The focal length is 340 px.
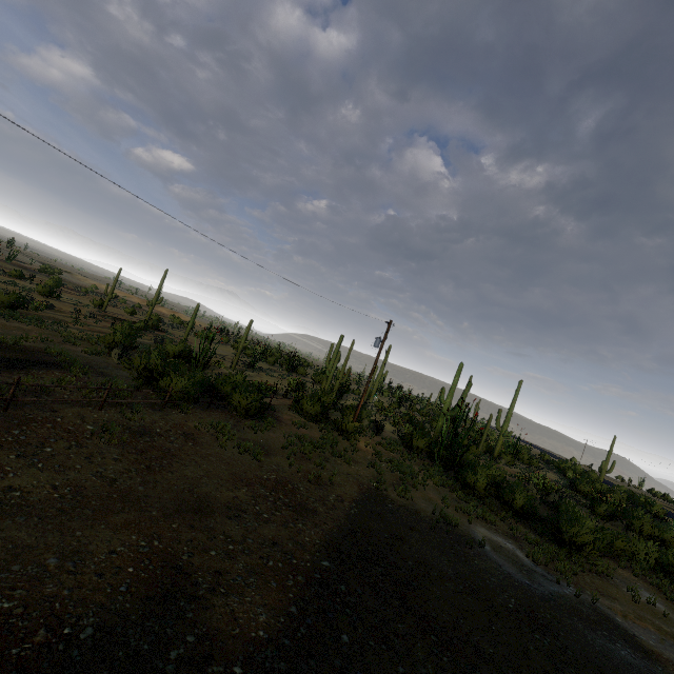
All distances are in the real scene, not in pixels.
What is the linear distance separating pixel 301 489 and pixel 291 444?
162 inches

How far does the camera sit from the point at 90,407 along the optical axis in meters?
11.1

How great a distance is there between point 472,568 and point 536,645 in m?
2.70

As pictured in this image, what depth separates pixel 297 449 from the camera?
15477 millimetres

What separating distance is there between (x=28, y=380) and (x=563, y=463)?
7030 cm

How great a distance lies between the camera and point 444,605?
25.3 ft

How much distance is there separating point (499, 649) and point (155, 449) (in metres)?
9.83

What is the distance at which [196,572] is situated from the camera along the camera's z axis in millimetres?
5863

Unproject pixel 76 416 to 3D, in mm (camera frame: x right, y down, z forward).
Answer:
(-7843, 2393, 10141)

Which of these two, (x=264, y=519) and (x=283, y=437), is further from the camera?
(x=283, y=437)

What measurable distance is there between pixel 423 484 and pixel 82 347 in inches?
882

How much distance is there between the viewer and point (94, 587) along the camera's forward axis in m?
4.80

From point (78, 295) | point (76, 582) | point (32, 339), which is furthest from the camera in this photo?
point (78, 295)

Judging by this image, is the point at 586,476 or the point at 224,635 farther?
the point at 586,476

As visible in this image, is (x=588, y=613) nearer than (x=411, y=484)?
Yes

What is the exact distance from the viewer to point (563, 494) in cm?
2994

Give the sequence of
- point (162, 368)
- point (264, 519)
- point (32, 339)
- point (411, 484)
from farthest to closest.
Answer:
point (32, 339)
point (411, 484)
point (162, 368)
point (264, 519)

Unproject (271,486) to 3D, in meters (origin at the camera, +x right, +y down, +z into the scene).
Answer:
(-2.10, 4.74, 10.73)

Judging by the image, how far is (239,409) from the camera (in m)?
15.9

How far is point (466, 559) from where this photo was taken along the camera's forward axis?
422 inches

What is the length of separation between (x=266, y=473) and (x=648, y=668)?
11.3 metres

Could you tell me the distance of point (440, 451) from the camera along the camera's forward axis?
23.4 meters

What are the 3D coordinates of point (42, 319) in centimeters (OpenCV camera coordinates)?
(-2252, -133, 2578)
